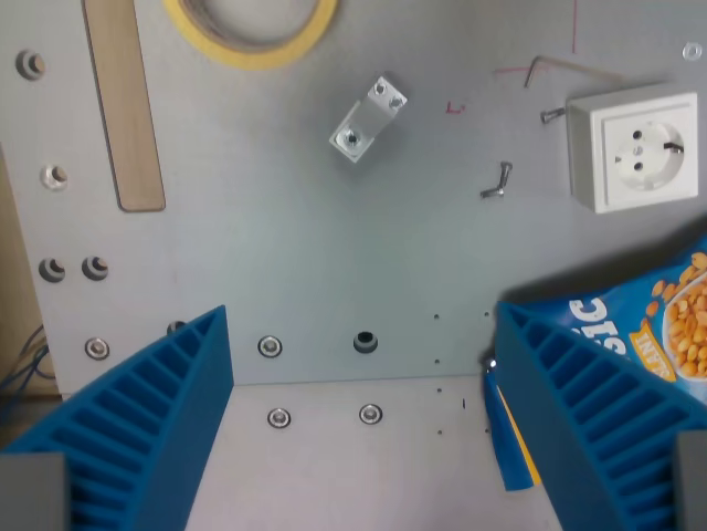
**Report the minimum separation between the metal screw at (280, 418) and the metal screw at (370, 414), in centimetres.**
5.2 centimetres

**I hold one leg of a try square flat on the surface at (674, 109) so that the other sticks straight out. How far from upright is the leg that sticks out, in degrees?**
2°

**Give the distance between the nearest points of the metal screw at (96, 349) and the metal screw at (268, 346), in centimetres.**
10.7 centimetres

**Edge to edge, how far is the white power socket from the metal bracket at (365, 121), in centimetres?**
10.1 centimetres

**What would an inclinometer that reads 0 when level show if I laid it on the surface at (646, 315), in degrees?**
13°

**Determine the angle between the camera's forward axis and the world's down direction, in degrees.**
20°

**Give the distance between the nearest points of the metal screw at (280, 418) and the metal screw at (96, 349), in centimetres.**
12.5 centimetres

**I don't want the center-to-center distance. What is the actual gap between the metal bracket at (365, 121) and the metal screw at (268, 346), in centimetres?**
14.6 centimetres

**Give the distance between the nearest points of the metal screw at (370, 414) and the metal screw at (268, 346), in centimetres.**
7.7 centimetres

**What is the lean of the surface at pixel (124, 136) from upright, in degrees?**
89°

